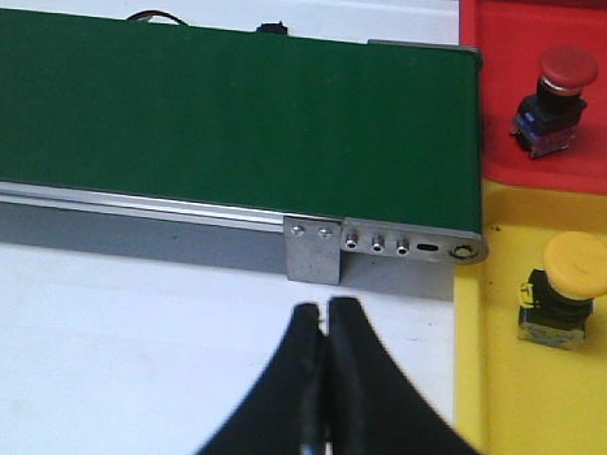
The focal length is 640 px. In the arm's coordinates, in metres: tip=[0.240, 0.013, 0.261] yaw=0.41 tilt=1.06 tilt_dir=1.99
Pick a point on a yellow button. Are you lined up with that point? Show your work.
Yellow button: pixel (581, 268)
Going straight down, the gripper lands: below the picture
Error right in the picture ≈ 0.122 m
Error up in the picture ≈ 0.123 m
Picture right, in the arm's axes = (cos(yaw), sin(yaw)) = (cos(0.41), sin(0.41)) = (0.917, 0.399)
Picture up, in the arm's axes = (-sin(yaw), cos(yaw)) = (-0.399, 0.917)
Move = error right × picture right + error up × picture up = 0.122 × (0.917, 0.399) + 0.123 × (-0.399, 0.917) = (0.063, 0.161) m
Goal = tip + move = (0.240, 0.013) + (0.063, 0.161) = (0.303, 0.174) m
Length of the move = √(0.063² + 0.161²) = 0.173 m
Lined up (within 0.02 m)? 0.173 ≥ 0.02, so no
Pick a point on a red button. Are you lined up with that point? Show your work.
Red button: pixel (567, 66)
Going straight down, the gripper lands: below the picture
Error right in the picture ≈ 0.150 m
Error up in the picture ≈ 0.271 m
Picture right, in the arm's axes = (cos(yaw), sin(yaw)) = (cos(0.41), sin(0.41)) = (0.917, 0.399)
Picture up, in the arm's axes = (-sin(yaw), cos(yaw)) = (-0.399, 0.917)
Move = error right × picture right + error up × picture up = 0.150 × (0.917, 0.399) + 0.271 × (-0.399, 0.917) = (0.029, 0.308) m
Goal = tip + move = (0.240, 0.013) + (0.029, 0.308) = (0.269, 0.321) m
Length of the move = √(0.029² + 0.308²) = 0.309 m
Lined up (within 0.02 m)? 0.309 ≥ 0.02, so no
